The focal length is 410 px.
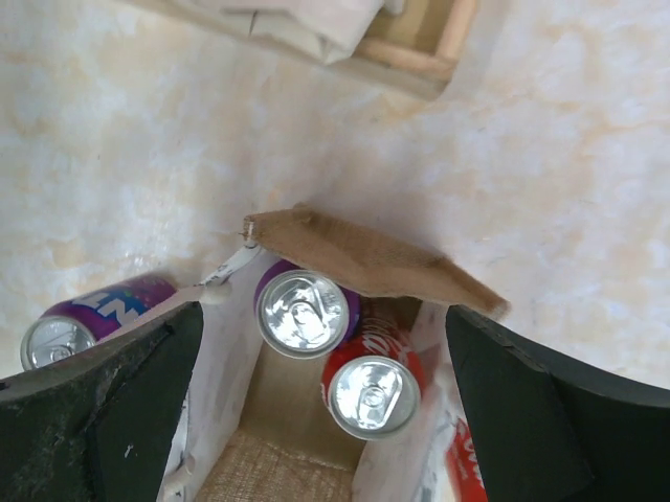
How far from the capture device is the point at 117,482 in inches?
3.58

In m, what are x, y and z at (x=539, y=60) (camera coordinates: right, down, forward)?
(0.162, -0.153, 0.320)

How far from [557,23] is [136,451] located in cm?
38.5

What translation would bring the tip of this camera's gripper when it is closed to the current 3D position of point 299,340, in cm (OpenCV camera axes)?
(-1.7, 3.1, 9.3)

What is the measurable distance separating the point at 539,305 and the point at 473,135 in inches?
6.05

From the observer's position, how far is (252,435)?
1.217 ft

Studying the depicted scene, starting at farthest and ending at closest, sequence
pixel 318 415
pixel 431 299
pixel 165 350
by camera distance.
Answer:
pixel 318 415 → pixel 431 299 → pixel 165 350

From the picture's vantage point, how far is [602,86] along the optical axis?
320 millimetres

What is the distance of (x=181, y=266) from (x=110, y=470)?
11.32 inches

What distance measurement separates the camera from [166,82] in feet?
1.112

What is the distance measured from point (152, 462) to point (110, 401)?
0.032 metres

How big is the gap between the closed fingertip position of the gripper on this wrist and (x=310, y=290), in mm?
89

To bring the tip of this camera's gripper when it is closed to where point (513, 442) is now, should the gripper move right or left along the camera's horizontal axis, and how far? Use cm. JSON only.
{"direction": "right", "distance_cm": 4.6}

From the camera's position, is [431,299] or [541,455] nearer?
[541,455]

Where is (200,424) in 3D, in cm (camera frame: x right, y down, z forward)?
(-8.6, 10.9, 26.1)

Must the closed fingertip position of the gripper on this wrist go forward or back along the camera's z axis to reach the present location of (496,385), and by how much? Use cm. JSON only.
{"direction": "back", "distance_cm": 4.4}

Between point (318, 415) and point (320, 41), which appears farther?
point (318, 415)

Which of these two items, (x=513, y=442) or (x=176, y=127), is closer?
(x=513, y=442)

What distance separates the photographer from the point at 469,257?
344 millimetres

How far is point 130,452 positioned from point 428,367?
0.706 ft

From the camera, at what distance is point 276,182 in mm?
345

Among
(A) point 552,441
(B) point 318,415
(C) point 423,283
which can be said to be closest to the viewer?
(A) point 552,441

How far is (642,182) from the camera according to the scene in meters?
0.328

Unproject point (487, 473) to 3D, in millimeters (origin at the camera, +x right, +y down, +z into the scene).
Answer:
(42, 60, 111)

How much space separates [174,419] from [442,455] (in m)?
0.144

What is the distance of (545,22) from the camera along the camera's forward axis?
1.037 ft

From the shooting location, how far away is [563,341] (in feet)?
1.144
